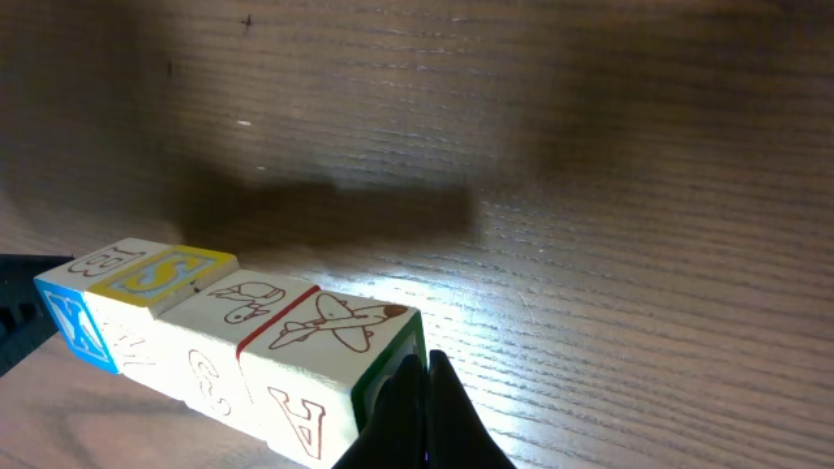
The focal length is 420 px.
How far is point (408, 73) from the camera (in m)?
0.141
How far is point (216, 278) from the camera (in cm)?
12.3
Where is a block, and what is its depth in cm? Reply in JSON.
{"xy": [319, 362], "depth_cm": 8.8}
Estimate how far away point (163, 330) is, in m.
0.106
